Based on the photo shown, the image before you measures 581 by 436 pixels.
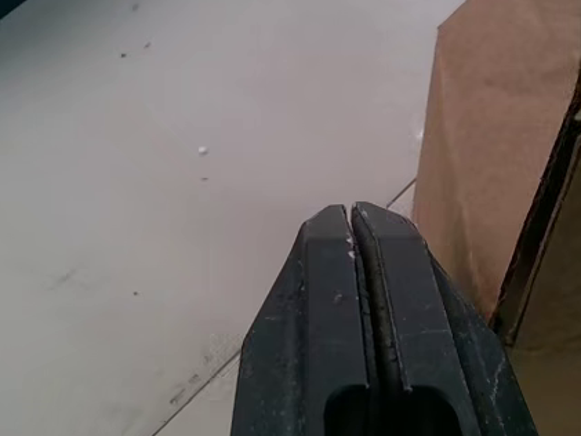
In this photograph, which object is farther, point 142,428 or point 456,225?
point 142,428

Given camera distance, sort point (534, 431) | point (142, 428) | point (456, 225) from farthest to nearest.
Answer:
1. point (142, 428)
2. point (456, 225)
3. point (534, 431)

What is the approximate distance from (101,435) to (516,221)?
4.88 inches

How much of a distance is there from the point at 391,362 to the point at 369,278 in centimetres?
1.3

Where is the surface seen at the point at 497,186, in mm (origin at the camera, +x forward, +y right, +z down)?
(76, 29, -4)

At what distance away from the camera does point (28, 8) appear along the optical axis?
0.272 m

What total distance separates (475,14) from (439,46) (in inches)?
0.46

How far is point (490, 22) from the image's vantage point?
90mm

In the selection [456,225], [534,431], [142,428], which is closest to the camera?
[534,431]

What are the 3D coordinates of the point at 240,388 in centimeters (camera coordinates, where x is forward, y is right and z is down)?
(6.2, -0.6, 1.9)

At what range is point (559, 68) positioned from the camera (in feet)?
0.207

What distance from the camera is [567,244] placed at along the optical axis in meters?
0.067

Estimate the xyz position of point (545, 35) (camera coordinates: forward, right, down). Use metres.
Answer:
(0.068, 0.033, -0.024)

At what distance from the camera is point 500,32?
86 mm

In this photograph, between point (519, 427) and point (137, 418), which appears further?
point (137, 418)

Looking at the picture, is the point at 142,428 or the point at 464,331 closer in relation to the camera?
the point at 464,331

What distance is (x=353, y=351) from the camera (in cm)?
6.3

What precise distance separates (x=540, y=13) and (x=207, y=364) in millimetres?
118

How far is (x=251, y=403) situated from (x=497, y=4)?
0.074m

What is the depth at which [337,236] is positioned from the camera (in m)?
0.078

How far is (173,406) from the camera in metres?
0.148

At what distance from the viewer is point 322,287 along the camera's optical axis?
70mm
